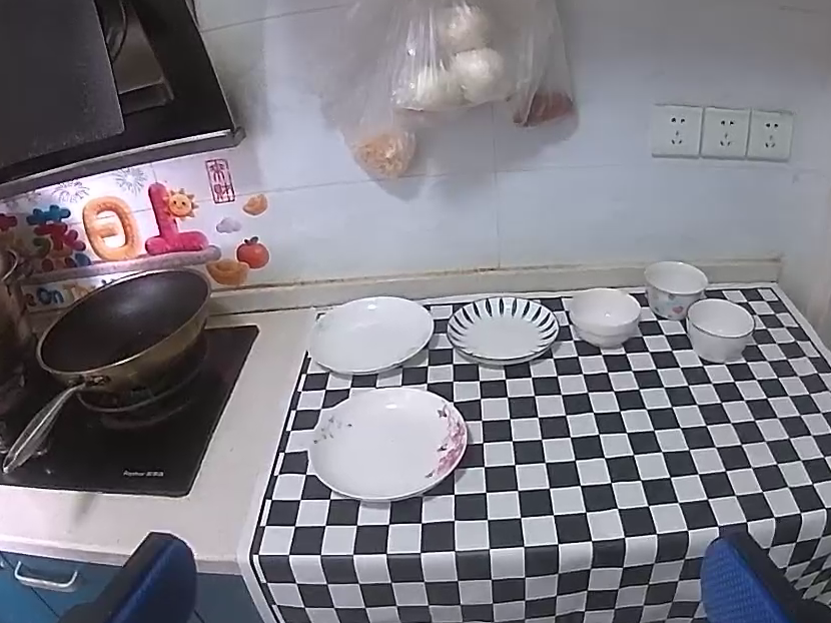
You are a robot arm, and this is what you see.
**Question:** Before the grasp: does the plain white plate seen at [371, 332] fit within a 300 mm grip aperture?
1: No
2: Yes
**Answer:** 2: Yes

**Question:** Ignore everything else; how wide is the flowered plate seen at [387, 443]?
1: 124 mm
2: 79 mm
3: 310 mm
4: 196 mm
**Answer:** 4: 196 mm

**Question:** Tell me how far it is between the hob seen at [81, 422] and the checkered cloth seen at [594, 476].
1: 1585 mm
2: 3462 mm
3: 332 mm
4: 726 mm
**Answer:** 4: 726 mm

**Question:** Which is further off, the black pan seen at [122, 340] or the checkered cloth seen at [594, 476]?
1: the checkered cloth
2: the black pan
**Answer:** 2: the black pan

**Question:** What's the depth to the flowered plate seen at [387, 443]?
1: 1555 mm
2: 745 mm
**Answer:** 2: 745 mm

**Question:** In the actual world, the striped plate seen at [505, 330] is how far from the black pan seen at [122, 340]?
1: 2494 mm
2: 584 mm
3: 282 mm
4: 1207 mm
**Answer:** 2: 584 mm

